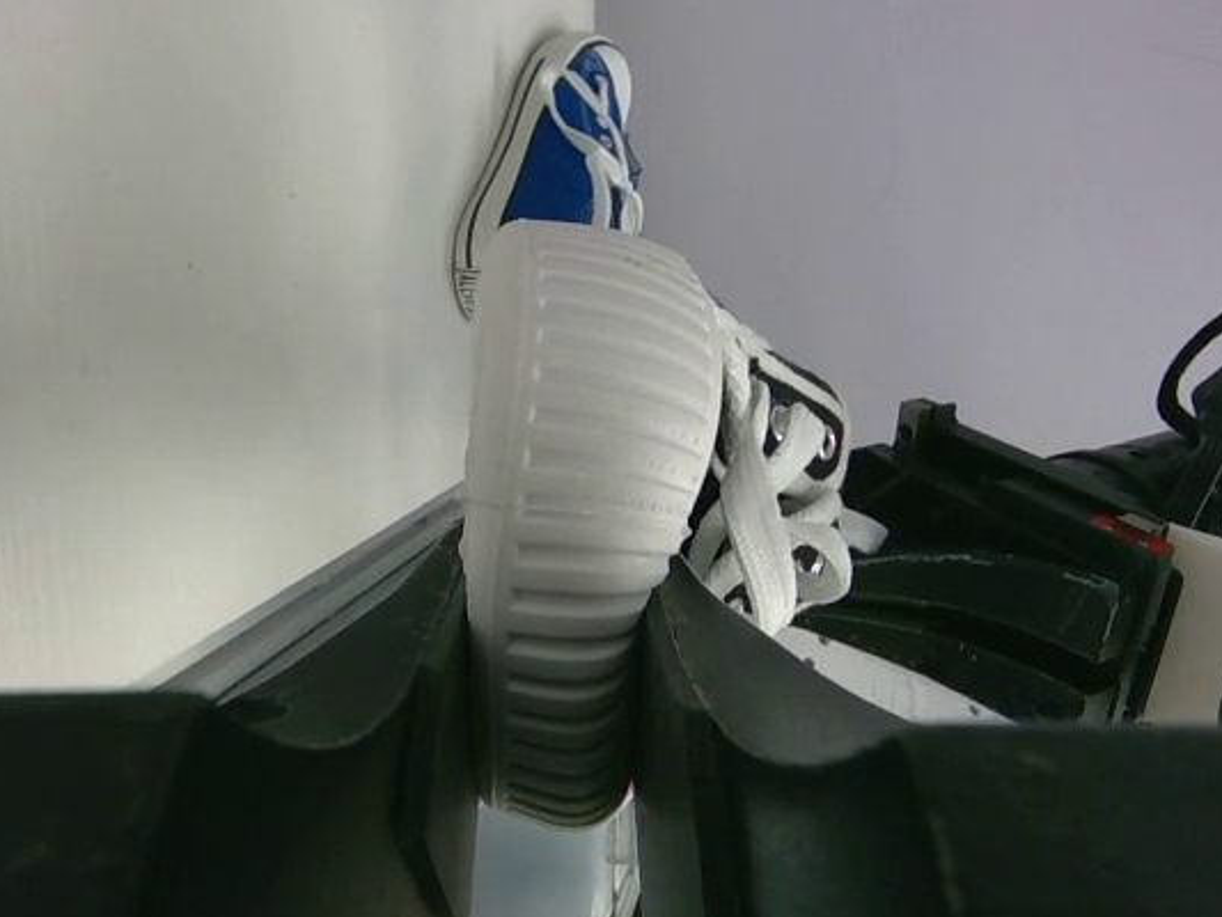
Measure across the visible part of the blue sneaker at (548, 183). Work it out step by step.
Physical size ~ 9.4 cm
Opposite edges: (488, 158), (640, 222)
Size in pixels = sqrt((640 - 488)**2 + (222 - 158)**2) = 165 px
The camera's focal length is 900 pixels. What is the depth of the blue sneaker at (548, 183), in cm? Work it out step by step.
Distance from the camera = focal length * physical size / size in pixels = 900 * 9.4 / 165 = 51.3 cm
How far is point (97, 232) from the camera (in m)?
0.245
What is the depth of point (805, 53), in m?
0.673
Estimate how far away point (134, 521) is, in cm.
26.6
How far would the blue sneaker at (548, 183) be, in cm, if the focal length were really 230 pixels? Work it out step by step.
Distance from the camera = focal length * physical size / size in pixels = 230 * 9.4 / 165 = 13.1 cm
